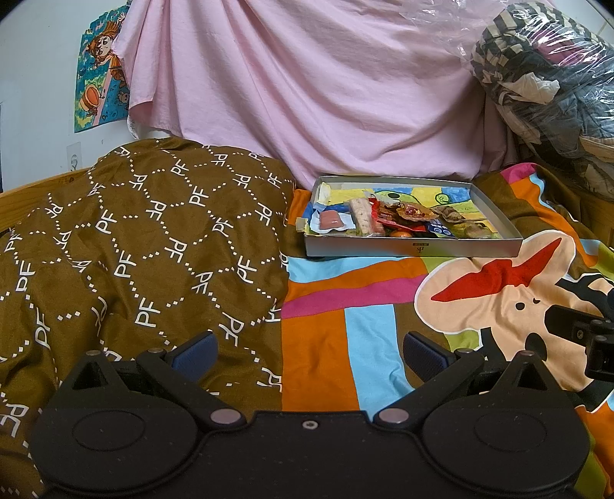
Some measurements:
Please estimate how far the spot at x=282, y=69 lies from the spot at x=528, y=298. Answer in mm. Approximately 638 mm.
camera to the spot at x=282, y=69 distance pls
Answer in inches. Roughly 20.8 in from the viewpoint.
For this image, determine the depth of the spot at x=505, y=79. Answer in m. Somewhere near 0.377 m.
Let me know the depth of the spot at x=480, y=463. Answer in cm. About 3.9 cm.
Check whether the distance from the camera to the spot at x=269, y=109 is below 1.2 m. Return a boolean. true
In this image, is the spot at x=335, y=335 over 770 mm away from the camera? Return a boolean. false
